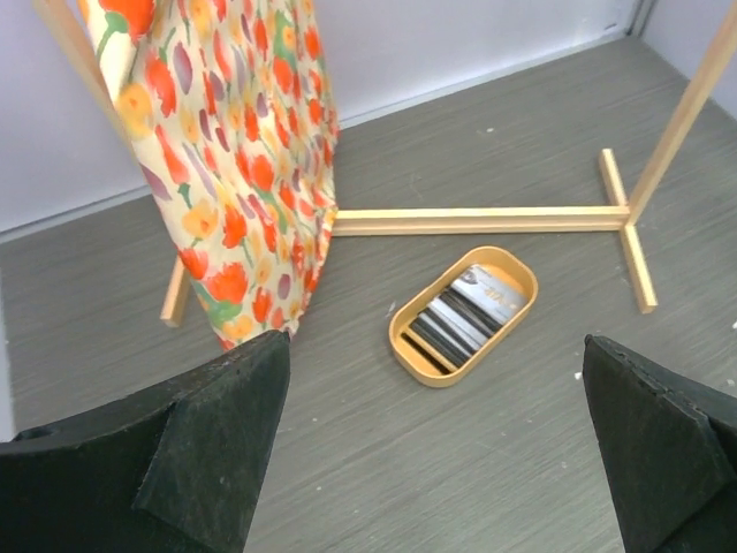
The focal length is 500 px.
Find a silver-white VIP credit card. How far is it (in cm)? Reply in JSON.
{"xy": [483, 288], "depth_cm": 62.3}
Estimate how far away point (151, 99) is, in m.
0.294
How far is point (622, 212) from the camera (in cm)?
66.1
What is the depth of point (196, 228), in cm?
34.6
